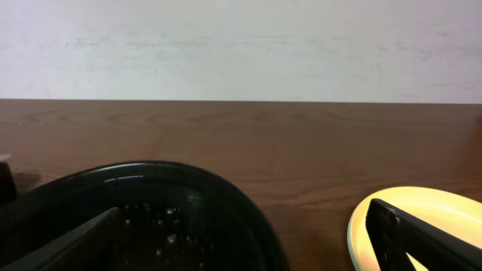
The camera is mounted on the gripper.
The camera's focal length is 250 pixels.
Forward distance along the approach axis, fingertips to the yellow plate @ x=442, y=208? (Unit: centimetres)
15

Where is the yellow plate @ x=442, y=208 left-right relative to the gripper fingers, and how far? (Unit: centimetres) Positive means left.
-24

